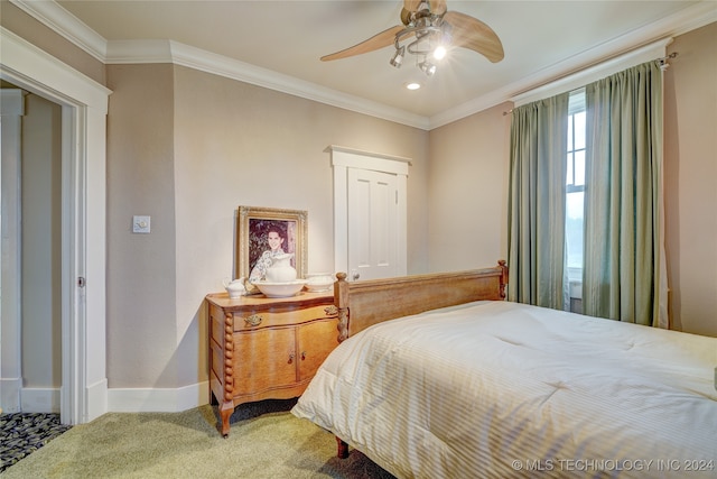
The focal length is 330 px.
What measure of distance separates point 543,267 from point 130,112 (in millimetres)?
3386

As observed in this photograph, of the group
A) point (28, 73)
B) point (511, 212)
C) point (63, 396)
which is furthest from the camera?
point (511, 212)

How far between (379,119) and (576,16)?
71.8 inches

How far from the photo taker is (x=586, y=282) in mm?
2418

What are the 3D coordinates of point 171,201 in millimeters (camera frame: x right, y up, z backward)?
(-1350, 276, -2371)

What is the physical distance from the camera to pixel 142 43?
231cm

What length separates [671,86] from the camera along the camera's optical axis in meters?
2.10

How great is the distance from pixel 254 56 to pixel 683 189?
3.07 metres

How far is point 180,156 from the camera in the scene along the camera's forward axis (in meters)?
2.40

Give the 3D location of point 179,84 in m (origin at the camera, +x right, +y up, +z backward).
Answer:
(-1.31, 1.13, -2.40)

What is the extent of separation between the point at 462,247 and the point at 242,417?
254cm

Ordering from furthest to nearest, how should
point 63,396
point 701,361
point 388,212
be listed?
point 388,212 → point 63,396 → point 701,361

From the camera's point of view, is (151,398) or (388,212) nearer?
(151,398)

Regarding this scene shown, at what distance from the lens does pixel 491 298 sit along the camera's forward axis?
2.55m

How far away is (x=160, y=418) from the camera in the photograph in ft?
7.34

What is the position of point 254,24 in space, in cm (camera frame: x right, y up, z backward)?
(-67, 139, -212)

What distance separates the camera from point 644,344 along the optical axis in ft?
4.90

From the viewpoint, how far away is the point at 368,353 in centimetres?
157

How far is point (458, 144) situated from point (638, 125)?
1.59m

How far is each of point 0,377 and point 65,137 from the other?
5.70 ft

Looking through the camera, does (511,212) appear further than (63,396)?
Yes

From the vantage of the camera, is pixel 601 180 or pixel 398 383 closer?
pixel 398 383

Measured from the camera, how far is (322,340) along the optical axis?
243 centimetres
